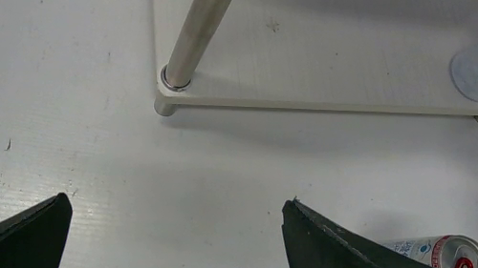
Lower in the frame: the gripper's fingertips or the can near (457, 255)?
the can near (457, 255)
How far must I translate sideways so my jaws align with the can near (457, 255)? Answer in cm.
22.1 cm right
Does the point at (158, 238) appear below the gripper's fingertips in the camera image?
yes
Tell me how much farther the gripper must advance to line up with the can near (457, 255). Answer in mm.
around 54 mm
